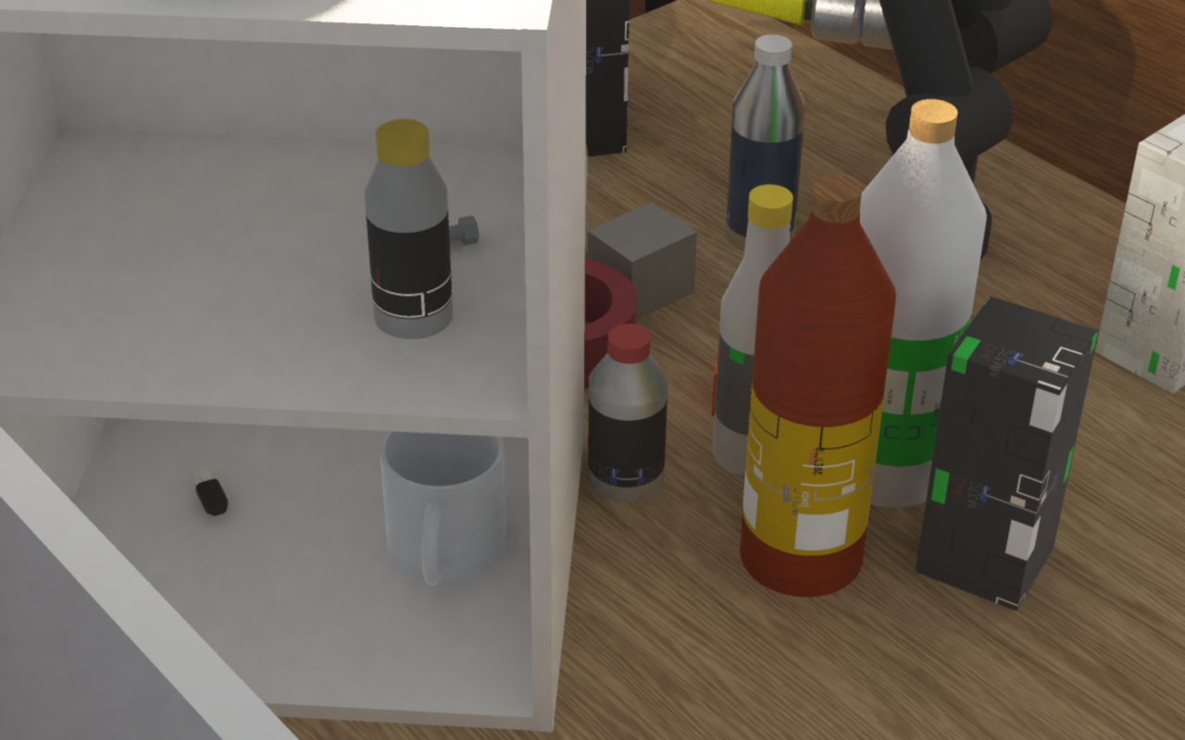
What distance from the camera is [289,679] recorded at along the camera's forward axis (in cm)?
129.3

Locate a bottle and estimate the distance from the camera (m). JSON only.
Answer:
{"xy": [930, 284], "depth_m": 1.322}

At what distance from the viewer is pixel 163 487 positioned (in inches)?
56.71

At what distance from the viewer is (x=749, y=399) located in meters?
1.43

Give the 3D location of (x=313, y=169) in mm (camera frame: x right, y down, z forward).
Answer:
(-187, -134, 1320)

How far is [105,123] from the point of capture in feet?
4.44

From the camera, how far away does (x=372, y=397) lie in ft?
3.71

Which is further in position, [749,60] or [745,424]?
[749,60]

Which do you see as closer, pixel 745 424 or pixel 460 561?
pixel 460 561

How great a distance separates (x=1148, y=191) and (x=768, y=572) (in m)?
0.42

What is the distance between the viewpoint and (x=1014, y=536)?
1.33 metres

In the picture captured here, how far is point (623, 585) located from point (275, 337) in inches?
13.47

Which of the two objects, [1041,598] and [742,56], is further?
[742,56]

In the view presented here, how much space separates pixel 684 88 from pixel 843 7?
0.822ft

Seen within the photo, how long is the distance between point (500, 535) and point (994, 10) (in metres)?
0.67

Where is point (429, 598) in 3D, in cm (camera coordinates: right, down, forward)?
(-11.2, 15.8, 135.3)

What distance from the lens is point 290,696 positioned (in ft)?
4.20

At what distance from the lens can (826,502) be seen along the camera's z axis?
1.32 m
